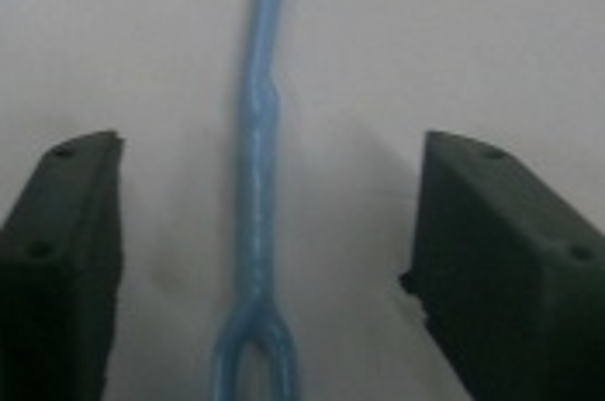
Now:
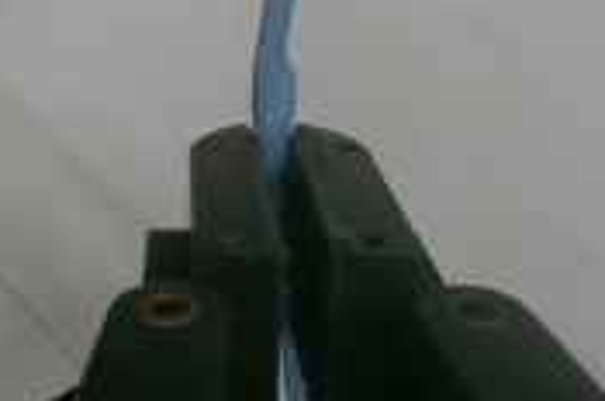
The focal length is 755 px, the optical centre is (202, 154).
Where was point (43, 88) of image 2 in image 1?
out of view
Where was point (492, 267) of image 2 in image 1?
out of view
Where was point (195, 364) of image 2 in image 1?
on the gripper
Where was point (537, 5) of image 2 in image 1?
out of view
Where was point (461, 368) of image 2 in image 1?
on the gripper
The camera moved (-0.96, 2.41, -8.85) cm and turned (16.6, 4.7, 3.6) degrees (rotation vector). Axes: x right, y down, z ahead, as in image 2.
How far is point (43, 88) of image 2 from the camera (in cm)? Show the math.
Same point in image 1: out of view, so can't triangulate
Depth ≈ 21.3 cm
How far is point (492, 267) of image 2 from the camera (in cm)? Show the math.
Same point in image 1: out of view, so can't triangulate
Depth ≈ 19.3 cm
